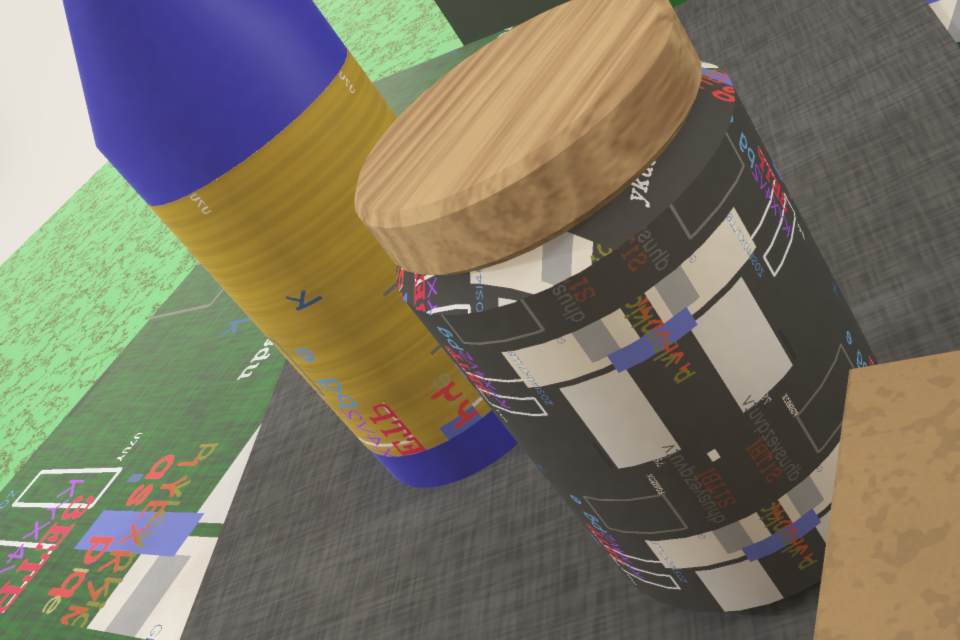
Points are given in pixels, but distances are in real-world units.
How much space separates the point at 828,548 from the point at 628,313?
5.0 cm

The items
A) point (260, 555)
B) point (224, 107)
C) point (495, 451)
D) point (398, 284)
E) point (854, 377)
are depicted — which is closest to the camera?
point (854, 377)

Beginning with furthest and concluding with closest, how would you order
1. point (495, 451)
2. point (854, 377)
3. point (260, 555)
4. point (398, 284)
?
1. point (260, 555)
2. point (495, 451)
3. point (398, 284)
4. point (854, 377)

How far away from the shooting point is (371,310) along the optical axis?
28.3cm

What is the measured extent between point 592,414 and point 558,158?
4.9cm

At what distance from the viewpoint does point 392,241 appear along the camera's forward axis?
0.184 metres

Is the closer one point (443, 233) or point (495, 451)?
point (443, 233)

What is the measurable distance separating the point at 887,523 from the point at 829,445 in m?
0.057

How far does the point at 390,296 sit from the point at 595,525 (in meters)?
0.094

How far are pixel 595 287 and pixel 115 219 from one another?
13.706 feet

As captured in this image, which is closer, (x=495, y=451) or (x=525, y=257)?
(x=525, y=257)

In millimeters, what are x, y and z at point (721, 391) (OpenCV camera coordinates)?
(43, 13, 185)

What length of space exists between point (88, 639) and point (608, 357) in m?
0.274

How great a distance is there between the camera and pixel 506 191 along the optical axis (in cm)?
16.5

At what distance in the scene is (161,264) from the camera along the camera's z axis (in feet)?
10.656

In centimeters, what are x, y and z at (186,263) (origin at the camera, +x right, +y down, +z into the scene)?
(-86.8, -16.7, 310.6)

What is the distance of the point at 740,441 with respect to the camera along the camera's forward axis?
0.191 metres

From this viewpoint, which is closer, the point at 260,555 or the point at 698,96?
the point at 698,96

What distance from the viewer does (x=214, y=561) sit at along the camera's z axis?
0.360 meters

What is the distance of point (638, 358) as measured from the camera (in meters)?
0.179

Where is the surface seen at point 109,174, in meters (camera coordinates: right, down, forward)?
(-1.708, -0.671, 4.843)

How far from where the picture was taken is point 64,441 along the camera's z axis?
0.536 metres

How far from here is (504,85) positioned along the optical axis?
19.4 centimetres
